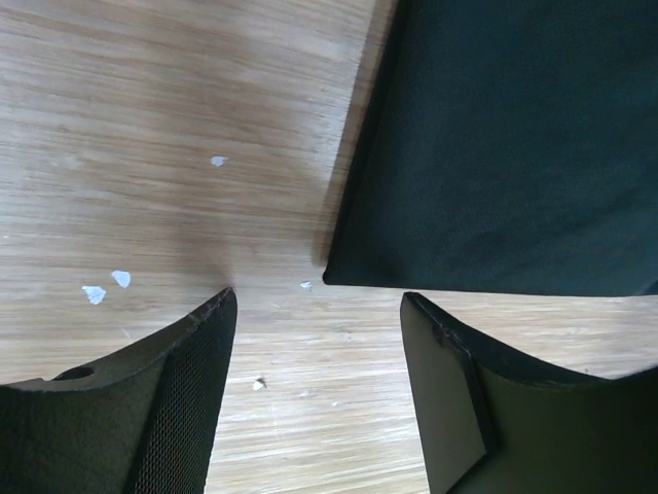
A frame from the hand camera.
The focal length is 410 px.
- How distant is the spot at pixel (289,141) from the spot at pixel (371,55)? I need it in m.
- approx. 0.037m
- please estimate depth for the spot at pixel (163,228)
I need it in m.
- approx. 0.130m
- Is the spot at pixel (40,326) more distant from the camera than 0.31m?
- no
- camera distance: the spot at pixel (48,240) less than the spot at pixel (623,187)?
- yes
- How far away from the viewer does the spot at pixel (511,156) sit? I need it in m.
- approx. 0.155m
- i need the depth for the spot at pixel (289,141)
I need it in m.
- approx. 0.130m
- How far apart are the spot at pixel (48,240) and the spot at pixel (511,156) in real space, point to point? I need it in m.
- approx. 0.162m
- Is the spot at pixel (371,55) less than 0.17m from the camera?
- yes
